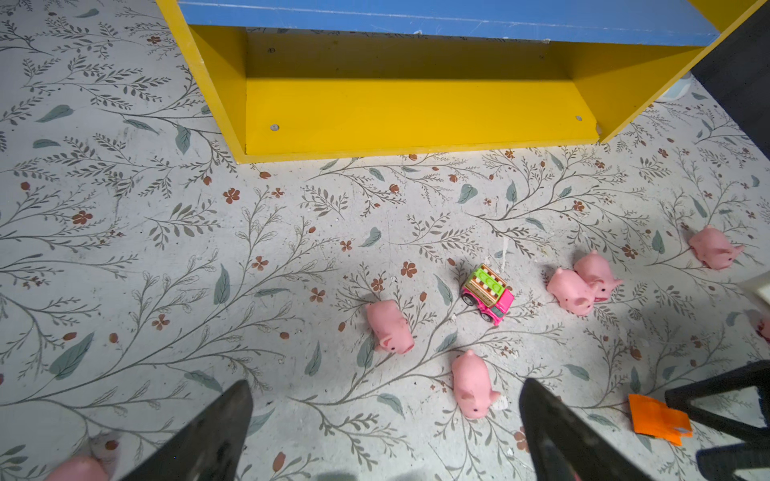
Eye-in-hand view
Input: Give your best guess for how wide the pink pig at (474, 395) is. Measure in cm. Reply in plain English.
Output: The width across the pink pig at (474, 395) works out to 3.2 centimetres.
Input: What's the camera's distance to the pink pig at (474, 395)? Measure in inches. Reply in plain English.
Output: In camera coordinates, the pink pig at (474, 395) has a depth of 8.5 inches.
